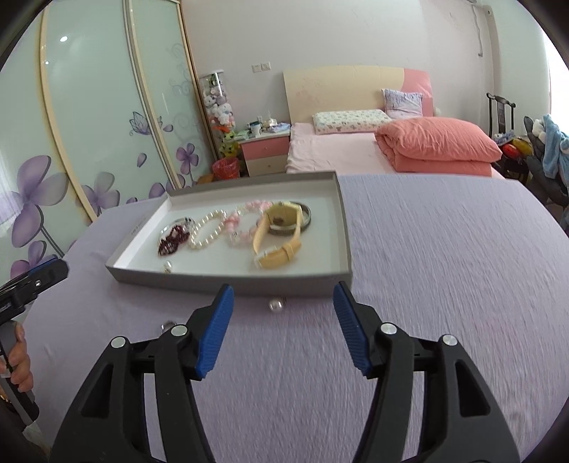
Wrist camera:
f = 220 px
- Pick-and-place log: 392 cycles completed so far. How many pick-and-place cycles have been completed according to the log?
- The log says 392 cycles have been completed.
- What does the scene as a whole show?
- A bedroom is seen from behind two black gripper fingers, with a table in the foreground holding a shallow open tray of small ring-shaped and beaded items. A bed with pillows stands against the far wall, beside a small nightstand.
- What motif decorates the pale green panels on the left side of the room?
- Flowers
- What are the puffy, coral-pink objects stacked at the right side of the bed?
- They are pillows.
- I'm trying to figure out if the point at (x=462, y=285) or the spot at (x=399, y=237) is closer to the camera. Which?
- the point at (x=462, y=285)
